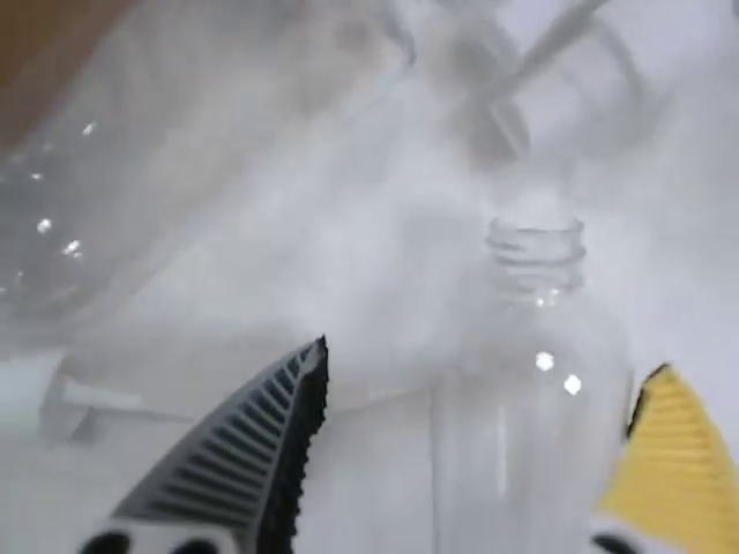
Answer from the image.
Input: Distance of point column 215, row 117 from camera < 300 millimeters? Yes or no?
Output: yes
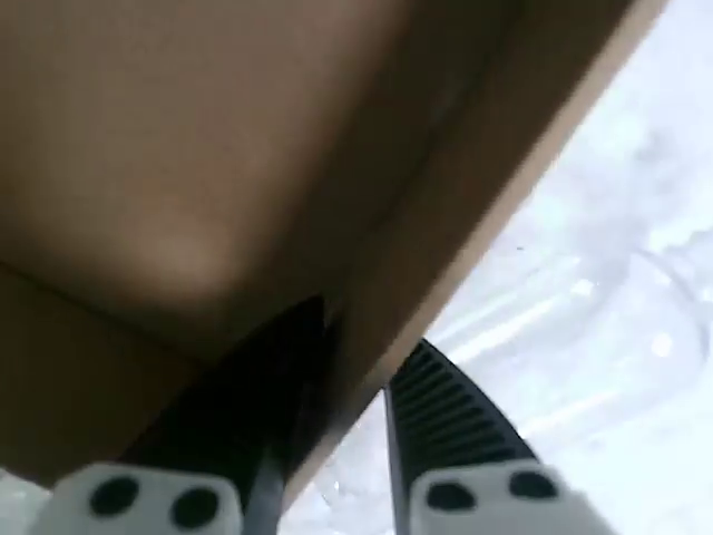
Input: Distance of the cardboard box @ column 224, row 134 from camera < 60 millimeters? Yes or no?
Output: no
